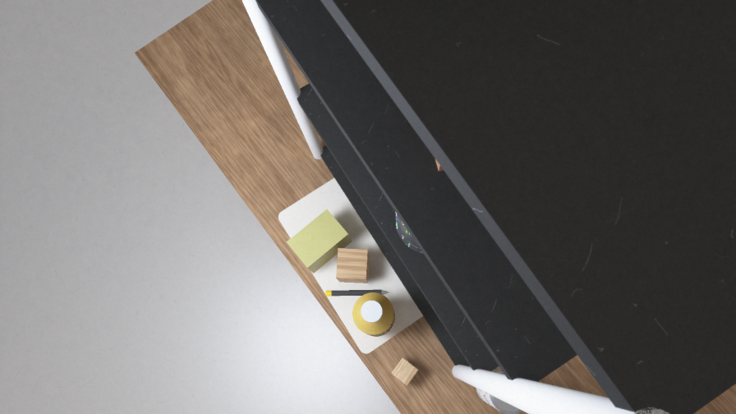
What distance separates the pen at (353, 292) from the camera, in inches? 32.6
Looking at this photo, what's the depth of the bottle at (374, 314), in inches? 27.3
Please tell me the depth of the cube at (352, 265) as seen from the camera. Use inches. 31.5
